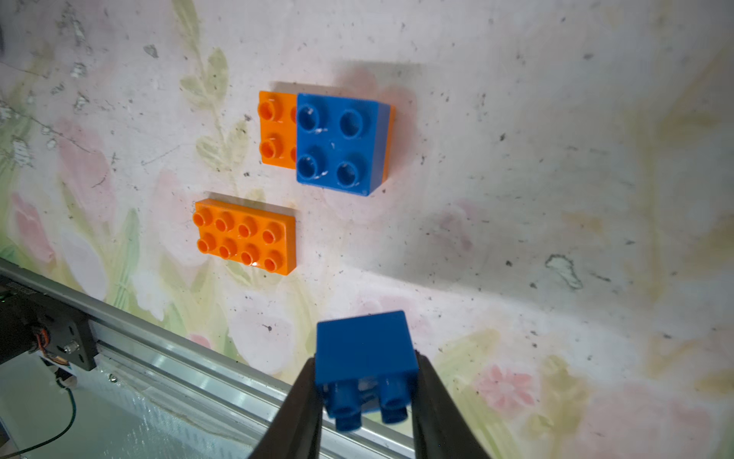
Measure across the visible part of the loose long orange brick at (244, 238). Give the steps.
Physical size ≈ 3.1 cm
Edges: (239, 262), (251, 208)
Size in pixels = √((251 − 239)² + (262 − 208)²) = 55 px
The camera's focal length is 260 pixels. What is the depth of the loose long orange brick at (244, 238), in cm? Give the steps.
Depth = focal length × physical size ÷ size in pixels = 260 × 3.1 ÷ 55 = 14.7 cm
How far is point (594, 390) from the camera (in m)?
0.123
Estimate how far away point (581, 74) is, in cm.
9.0
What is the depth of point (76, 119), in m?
0.180
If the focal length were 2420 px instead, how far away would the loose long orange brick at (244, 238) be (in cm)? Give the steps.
Depth = focal length × physical size ÷ size in pixels = 2420 × 3.1 ÷ 55 = 136.4 cm
